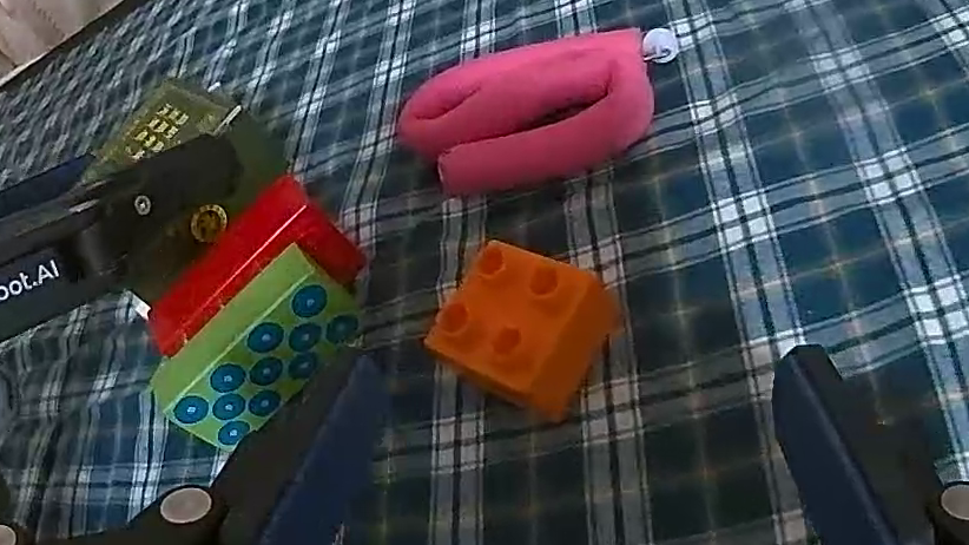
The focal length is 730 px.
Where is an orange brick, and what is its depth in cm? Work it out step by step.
Pixel: (527, 324)
Endpoints: (462, 283), (591, 362)
Size in pixels = sqrt((591 - 462)**2 + (362 - 283)**2) = 151 px
Real size ~ 3.5 cm
Depth = focal length * real size / size in pixels = 730 * 3.5 / 151 = 16.9 cm
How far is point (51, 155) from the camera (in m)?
0.375
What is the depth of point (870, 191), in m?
0.168
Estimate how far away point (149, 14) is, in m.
0.450
